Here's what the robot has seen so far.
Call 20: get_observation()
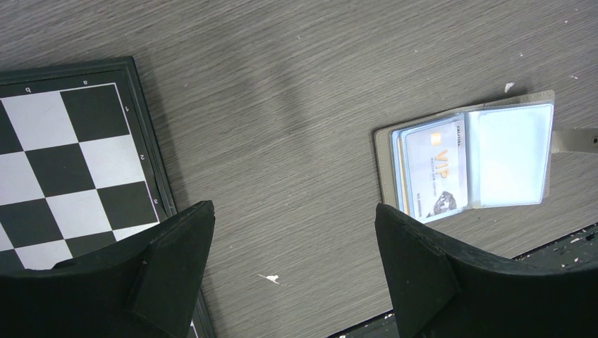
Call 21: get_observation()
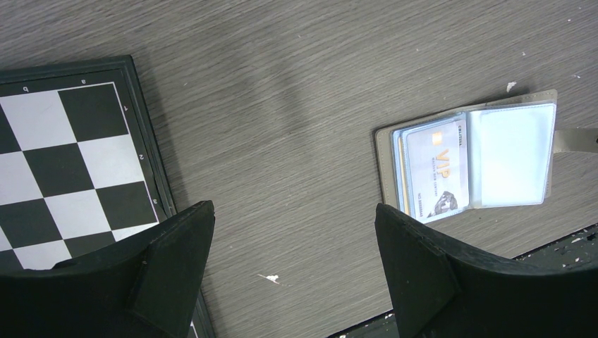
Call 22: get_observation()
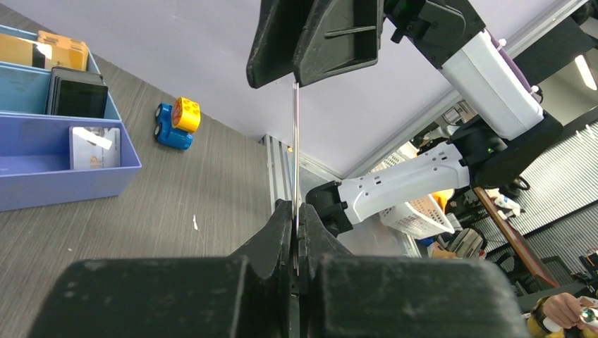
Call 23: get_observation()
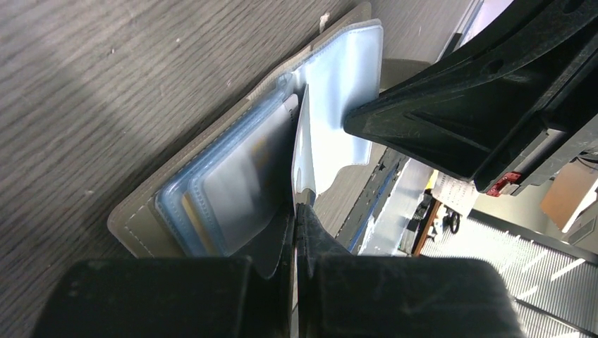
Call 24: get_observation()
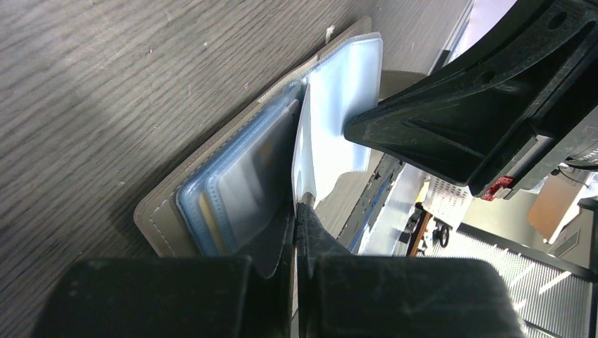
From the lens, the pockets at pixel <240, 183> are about 12 centimetres away.
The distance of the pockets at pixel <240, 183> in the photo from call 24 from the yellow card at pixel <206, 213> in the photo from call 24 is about 2 centimetres.
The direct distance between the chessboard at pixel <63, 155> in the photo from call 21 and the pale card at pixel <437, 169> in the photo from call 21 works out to 29 centimetres.
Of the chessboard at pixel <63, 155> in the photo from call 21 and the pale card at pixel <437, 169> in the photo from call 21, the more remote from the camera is the pale card.
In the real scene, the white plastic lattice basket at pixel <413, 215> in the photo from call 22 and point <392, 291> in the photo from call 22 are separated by 85 centimetres, point to point.
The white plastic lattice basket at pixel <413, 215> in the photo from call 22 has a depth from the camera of 82 centimetres.
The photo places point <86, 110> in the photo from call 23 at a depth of 7 centimetres.
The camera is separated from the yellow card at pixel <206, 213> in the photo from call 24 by 10 centimetres.
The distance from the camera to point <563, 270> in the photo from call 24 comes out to 340 centimetres.
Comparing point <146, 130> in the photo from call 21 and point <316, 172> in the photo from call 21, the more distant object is point <316, 172> in the photo from call 21.
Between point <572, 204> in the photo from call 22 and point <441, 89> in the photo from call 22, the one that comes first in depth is point <441, 89> in the photo from call 22.
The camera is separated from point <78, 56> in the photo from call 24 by 6 centimetres.
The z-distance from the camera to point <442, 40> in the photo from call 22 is 29 centimetres.
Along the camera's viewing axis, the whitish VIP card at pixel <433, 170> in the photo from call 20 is 27 centimetres out.
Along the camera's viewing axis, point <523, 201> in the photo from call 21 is 28 centimetres out.
